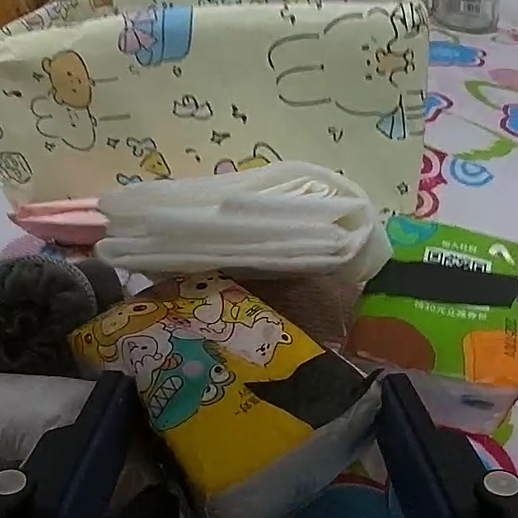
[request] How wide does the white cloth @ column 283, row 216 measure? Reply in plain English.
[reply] Edge to edge, the white cloth @ column 283, row 216 spans 2.7 centimeters.
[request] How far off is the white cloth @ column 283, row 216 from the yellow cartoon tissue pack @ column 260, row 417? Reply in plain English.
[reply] Going straight from the yellow cartoon tissue pack @ column 260, row 417 to the white cloth @ column 283, row 216 covers 4.8 centimeters.
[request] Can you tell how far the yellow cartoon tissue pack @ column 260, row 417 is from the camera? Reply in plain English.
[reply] In camera coordinates, the yellow cartoon tissue pack @ column 260, row 417 has a depth of 9.8 centimeters.
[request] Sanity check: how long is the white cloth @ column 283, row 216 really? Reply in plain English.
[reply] The actual length of the white cloth @ column 283, row 216 is close to 7.1 centimeters.
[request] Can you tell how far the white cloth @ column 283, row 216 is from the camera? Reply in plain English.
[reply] The camera depth at the white cloth @ column 283, row 216 is 12.2 centimeters.
